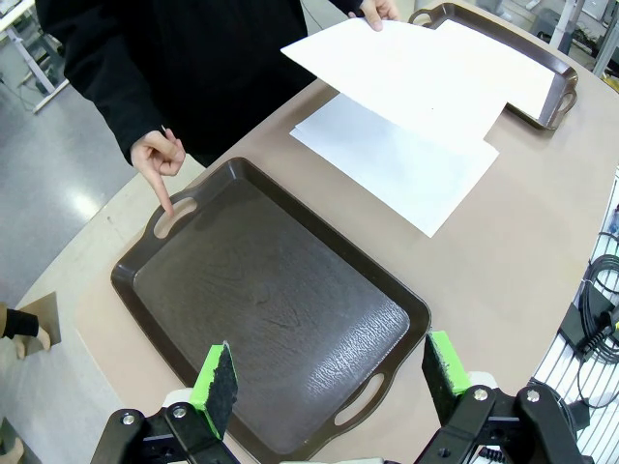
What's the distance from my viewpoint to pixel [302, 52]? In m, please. 0.452 m
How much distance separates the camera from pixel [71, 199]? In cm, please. 173.7 cm
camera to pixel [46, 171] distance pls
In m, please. 1.883 m
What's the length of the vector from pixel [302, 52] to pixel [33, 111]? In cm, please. 306.3 cm
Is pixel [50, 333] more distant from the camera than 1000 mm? yes
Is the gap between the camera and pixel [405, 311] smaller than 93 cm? yes
